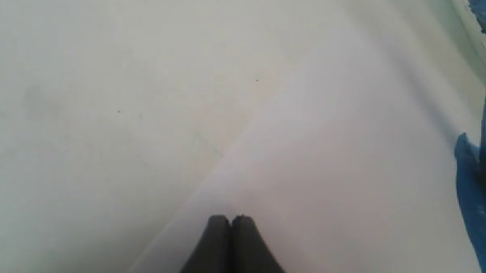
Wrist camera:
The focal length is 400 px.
Exercise: find the lateral displacement from the fingertips to the paper located at (357, 207). [m] Leave out the unit. Count right as positive.

+0.047

How far back from the lens is the paper located at (357, 207)? [m] Leave out the unit.

0.147

Depth of the blue stroke located at (470, 176) from the viewer? [m] Leave out the unit.

0.180

